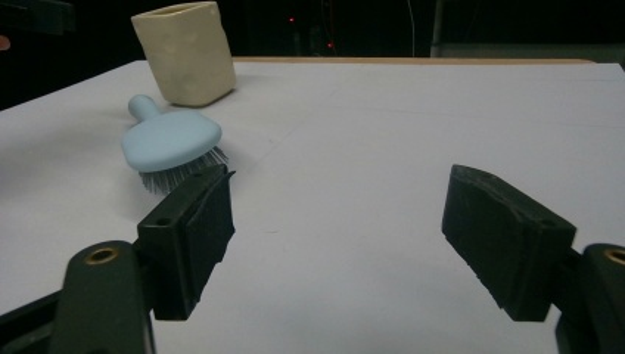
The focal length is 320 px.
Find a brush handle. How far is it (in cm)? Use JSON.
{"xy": [142, 106], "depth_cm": 33.8}
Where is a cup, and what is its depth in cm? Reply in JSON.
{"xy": [179, 30], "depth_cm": 34.0}
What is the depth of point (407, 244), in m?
0.18
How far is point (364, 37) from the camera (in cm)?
176.5
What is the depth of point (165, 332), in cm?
15.2
